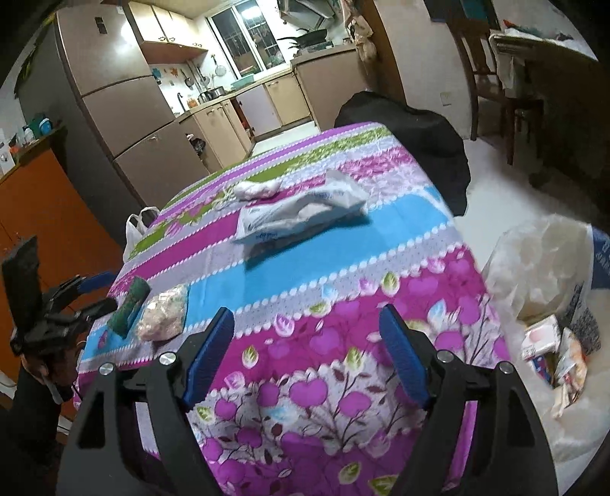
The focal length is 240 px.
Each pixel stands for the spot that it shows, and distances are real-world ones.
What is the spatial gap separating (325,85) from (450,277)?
63.22 inches

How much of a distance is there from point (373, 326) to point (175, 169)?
122.3cm

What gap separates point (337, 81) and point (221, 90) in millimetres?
2014

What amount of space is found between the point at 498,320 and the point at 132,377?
0.195 meters

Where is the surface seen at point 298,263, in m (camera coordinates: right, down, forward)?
(-0.008, 0.010, 0.211)

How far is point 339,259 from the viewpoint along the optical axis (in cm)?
19.6

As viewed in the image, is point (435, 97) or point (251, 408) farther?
point (435, 97)

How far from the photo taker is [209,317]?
20.2 centimetres

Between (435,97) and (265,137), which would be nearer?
(435,97)

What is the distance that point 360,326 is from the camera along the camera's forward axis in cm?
14.7

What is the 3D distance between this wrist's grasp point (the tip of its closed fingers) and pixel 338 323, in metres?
0.035

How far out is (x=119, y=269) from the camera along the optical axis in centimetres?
81.9

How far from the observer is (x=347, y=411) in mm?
111

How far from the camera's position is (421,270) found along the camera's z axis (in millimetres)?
158

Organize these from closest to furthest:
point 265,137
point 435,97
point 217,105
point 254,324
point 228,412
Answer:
point 228,412 → point 254,324 → point 435,97 → point 217,105 → point 265,137

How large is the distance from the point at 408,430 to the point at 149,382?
0.125 meters

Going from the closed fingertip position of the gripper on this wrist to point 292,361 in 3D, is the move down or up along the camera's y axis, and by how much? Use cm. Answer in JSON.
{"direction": "down", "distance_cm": 3.8}

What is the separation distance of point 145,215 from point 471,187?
145.7 centimetres

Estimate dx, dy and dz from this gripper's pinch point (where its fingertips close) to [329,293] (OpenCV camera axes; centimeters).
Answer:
(1.6, -0.5, 4.6)

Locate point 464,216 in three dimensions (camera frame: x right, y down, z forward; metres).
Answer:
(0.647, -0.147, 0.798)

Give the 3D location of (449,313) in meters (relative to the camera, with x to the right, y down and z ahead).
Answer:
(0.091, 0.040, 0.127)

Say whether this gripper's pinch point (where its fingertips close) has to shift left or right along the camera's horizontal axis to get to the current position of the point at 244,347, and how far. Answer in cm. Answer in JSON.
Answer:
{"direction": "left", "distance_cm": 5.1}

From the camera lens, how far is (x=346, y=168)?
0.302 metres

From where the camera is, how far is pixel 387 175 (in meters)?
0.256

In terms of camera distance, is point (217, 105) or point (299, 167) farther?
point (217, 105)

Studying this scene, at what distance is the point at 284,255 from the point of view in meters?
0.226

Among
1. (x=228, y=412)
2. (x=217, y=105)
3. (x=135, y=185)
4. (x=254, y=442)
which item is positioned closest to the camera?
(x=254, y=442)
